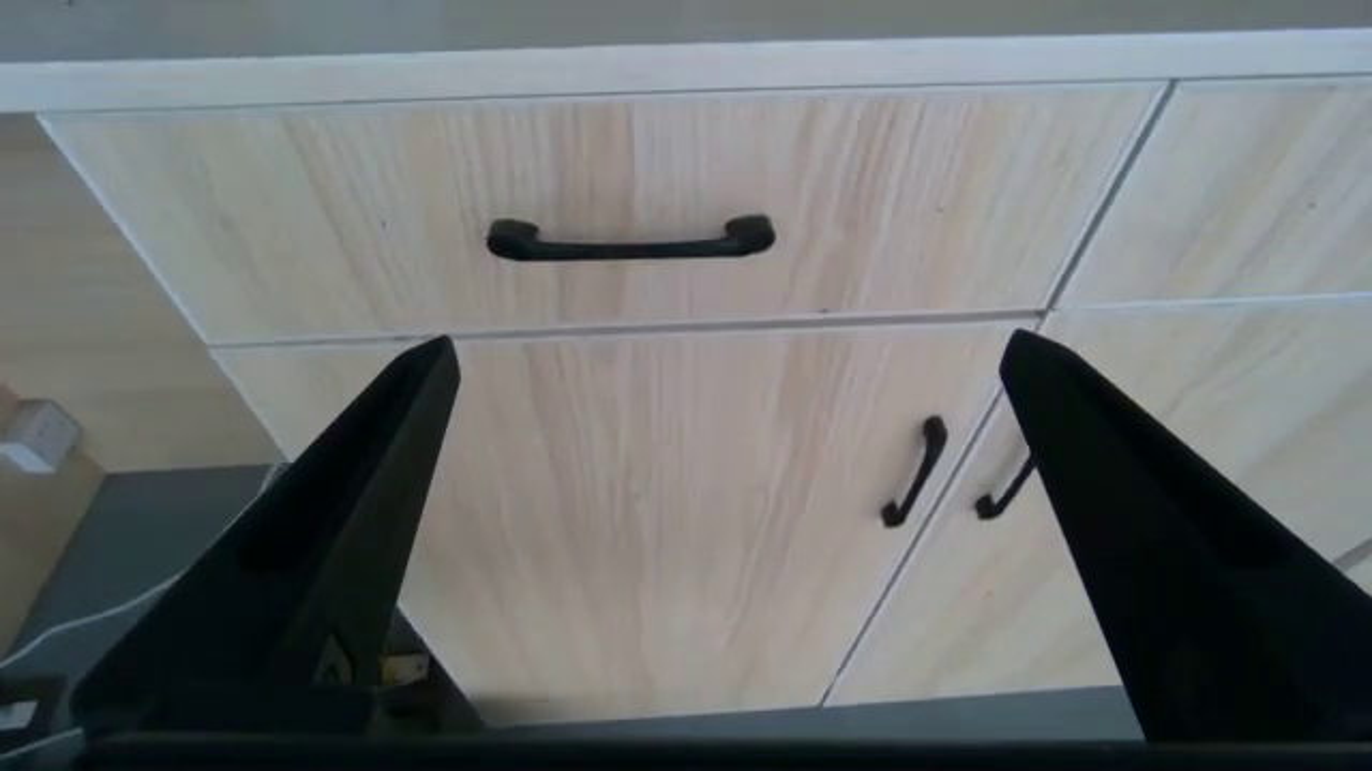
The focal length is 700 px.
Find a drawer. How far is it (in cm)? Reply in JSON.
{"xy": [307, 215], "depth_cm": 32.2}
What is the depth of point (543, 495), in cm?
52.7
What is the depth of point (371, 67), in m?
0.28
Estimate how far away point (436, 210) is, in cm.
32.7
